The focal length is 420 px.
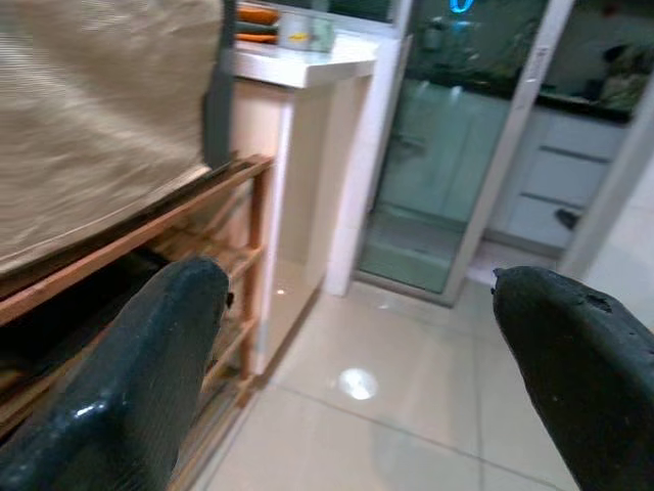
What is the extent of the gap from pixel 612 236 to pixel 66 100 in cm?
117.2

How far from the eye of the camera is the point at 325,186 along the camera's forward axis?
3.308 feet

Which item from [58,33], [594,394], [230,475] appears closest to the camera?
[594,394]

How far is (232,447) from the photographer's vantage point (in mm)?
871

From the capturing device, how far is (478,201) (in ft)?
4.11

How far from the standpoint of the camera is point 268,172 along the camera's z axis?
0.74 m

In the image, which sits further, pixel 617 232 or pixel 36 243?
pixel 617 232

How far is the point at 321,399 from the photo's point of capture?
0.99 meters

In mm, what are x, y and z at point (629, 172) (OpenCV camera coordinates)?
(753, -169, 1027)

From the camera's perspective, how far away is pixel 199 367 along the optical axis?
0.287 ft

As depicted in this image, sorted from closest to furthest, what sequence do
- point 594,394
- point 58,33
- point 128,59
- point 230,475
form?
point 594,394, point 58,33, point 128,59, point 230,475

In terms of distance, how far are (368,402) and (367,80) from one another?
802 mm

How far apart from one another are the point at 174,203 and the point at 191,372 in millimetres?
462

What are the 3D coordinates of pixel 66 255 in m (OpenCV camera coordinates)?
(-0.230, 0.013, 0.371)

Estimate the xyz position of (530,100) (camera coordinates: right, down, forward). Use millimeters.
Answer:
(552, -375, 1115)

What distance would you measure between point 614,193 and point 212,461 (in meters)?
1.15

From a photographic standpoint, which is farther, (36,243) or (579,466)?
(36,243)

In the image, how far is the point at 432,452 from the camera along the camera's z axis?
920 mm

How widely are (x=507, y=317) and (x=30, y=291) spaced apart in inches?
14.53

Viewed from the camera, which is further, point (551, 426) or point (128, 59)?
point (128, 59)

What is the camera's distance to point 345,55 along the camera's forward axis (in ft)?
3.26

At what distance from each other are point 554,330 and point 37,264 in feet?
1.27

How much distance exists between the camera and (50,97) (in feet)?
1.04
